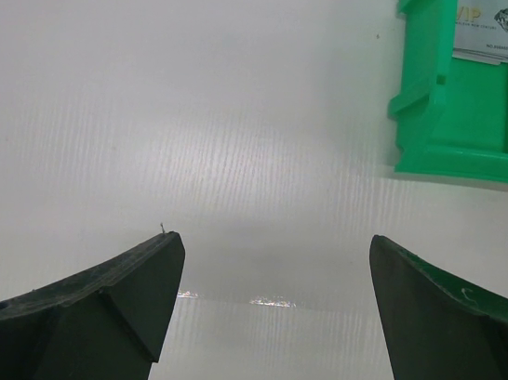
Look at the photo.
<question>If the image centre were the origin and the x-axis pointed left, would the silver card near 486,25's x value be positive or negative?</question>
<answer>negative</answer>
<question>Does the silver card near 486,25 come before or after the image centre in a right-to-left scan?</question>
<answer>before</answer>
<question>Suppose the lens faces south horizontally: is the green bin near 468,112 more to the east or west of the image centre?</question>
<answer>west</answer>
